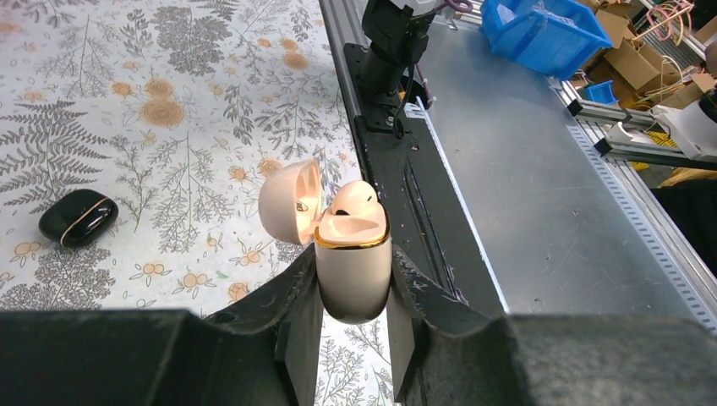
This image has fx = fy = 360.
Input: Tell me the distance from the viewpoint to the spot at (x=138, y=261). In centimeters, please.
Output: The spot at (x=138, y=261) sits about 32.2 centimeters away.
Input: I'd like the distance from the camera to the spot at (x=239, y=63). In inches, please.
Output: Around 20.2 inches.
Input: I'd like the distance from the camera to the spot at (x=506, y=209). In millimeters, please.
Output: Depth: 523 millimeters.
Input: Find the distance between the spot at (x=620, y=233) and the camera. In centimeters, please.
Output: Estimated at 58.3 centimeters.
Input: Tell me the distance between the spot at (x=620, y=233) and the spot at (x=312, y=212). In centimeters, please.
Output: Roughly 64.2 centimeters.
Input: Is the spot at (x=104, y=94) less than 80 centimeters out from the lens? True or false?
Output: true
